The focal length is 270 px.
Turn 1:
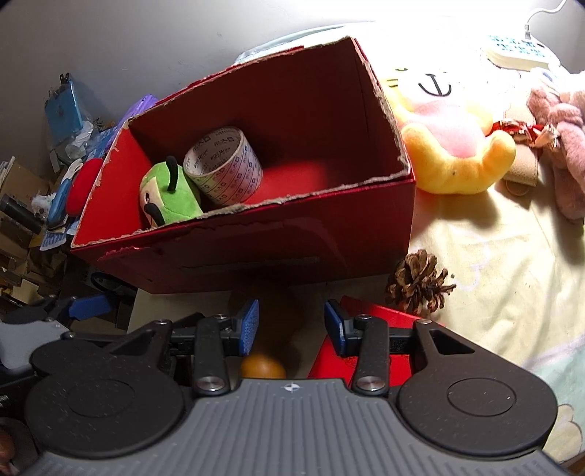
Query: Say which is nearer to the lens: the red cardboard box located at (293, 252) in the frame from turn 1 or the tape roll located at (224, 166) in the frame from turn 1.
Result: Closer: the red cardboard box
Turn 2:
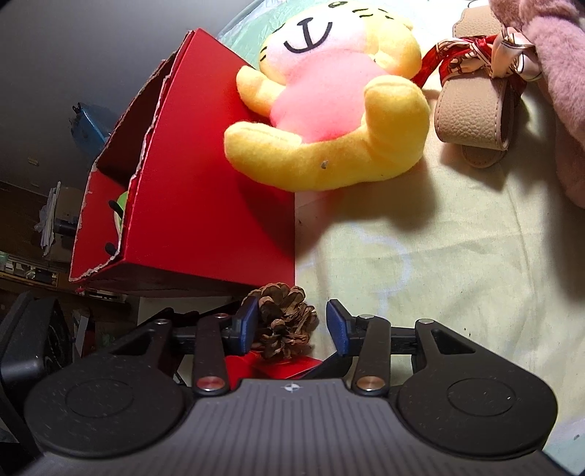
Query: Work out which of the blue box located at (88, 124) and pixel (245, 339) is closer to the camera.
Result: Pixel (245, 339) is closer.
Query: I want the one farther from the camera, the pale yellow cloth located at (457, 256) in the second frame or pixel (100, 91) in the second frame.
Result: My answer is pixel (100, 91) in the second frame.
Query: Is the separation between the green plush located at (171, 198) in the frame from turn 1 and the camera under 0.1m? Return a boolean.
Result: False
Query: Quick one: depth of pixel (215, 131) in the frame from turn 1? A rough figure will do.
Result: That's 0.30m.
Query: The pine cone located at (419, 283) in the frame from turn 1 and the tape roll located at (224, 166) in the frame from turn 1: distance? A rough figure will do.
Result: roughly 0.21m
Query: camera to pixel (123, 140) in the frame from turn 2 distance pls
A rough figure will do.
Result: Approximately 0.27m.
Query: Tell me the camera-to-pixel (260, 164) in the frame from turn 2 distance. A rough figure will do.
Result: That's 0.14m.
